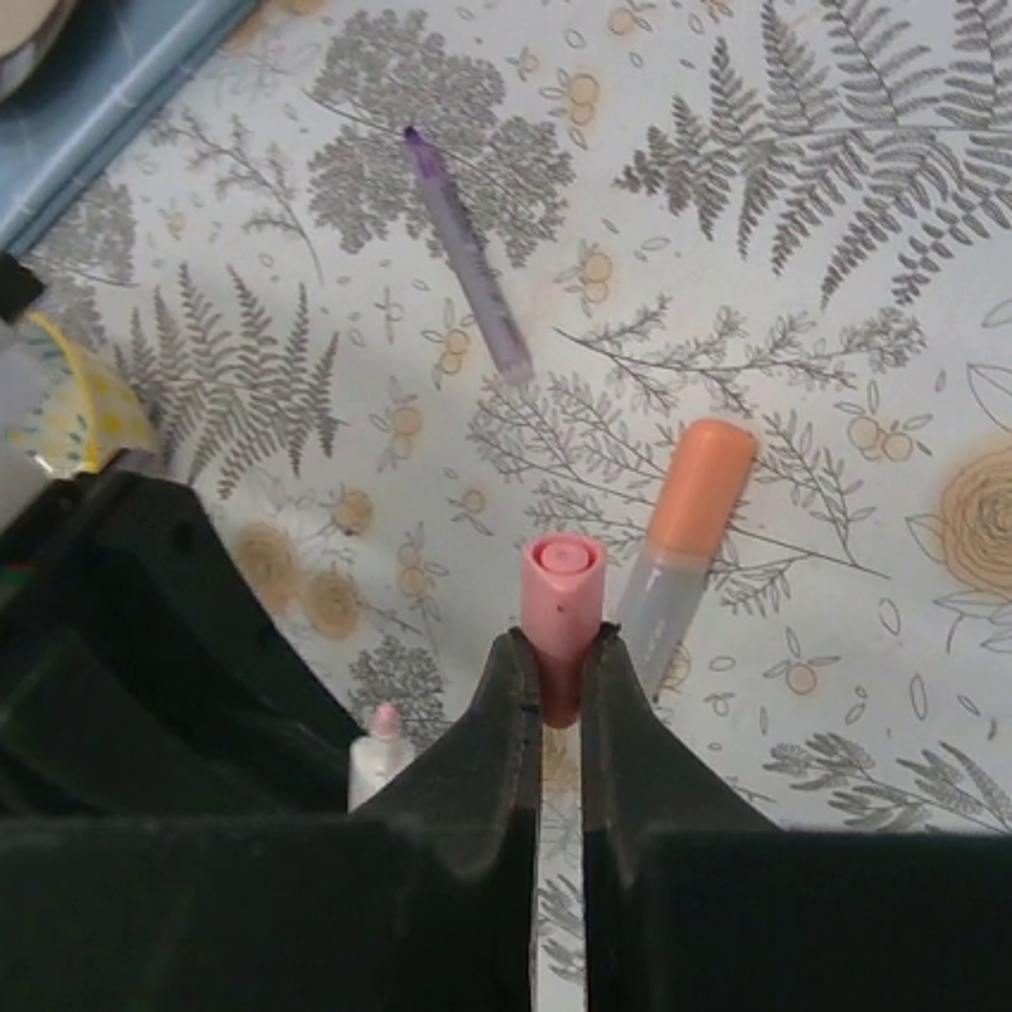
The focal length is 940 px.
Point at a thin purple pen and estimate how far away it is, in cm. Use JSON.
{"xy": [467, 284], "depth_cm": 32.6}
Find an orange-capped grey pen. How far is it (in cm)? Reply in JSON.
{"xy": [675, 541], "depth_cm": 28.4}
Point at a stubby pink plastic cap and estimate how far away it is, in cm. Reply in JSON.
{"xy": [563, 579], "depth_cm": 13.3}
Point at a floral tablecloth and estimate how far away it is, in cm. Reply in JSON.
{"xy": [960, 744], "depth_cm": 26.7}
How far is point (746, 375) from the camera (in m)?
0.291
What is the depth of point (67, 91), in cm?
43.5
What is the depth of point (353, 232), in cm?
36.2
